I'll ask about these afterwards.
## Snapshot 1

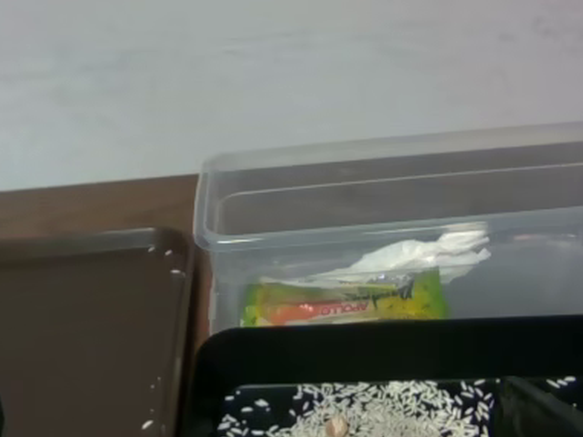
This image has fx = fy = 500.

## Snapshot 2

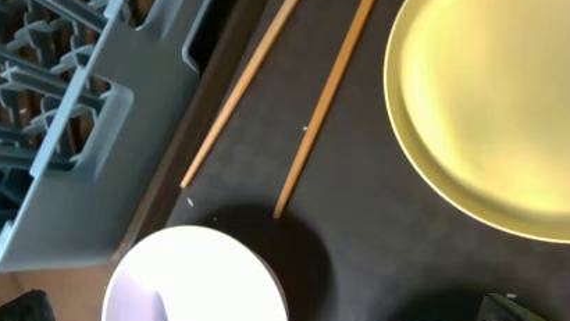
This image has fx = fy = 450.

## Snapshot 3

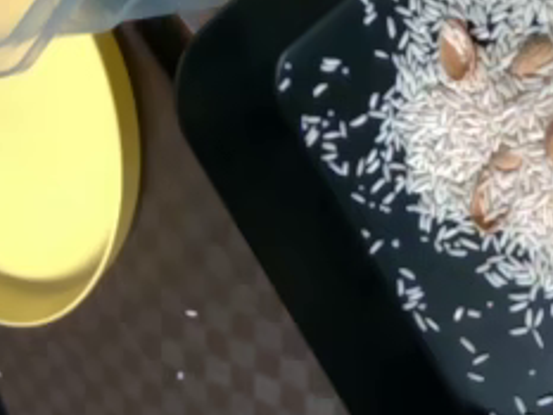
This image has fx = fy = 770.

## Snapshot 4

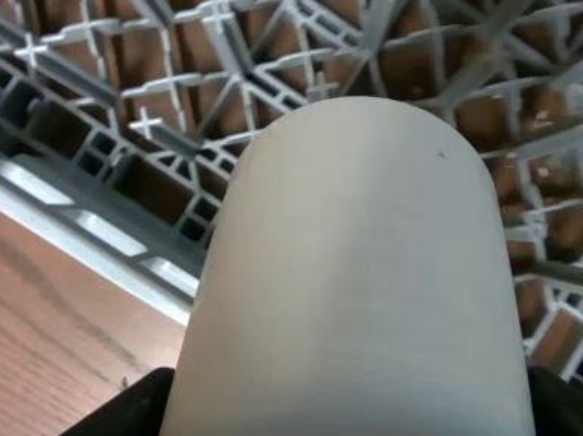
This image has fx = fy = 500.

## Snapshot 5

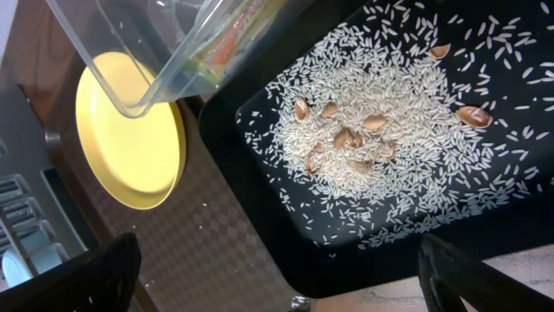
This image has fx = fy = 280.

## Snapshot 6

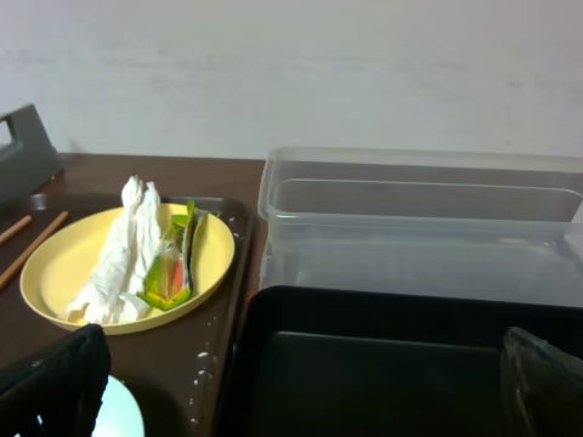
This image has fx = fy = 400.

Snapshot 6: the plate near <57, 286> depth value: 35 centimetres
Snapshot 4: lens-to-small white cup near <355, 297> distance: 8 centimetres
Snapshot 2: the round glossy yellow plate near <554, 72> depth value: 27 centimetres
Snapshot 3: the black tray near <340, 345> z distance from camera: 25 centimetres
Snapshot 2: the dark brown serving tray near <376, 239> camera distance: 28 centimetres
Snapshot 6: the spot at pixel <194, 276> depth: 36 centimetres
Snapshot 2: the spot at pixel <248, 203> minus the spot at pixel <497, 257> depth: 4 centimetres
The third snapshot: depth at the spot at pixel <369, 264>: 27 centimetres
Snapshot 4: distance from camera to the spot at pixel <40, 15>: 30 centimetres
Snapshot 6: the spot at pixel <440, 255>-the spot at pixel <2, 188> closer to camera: the spot at pixel <440, 255>
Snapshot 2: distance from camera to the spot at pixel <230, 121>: 31 centimetres
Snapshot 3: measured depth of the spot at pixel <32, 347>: 40 centimetres
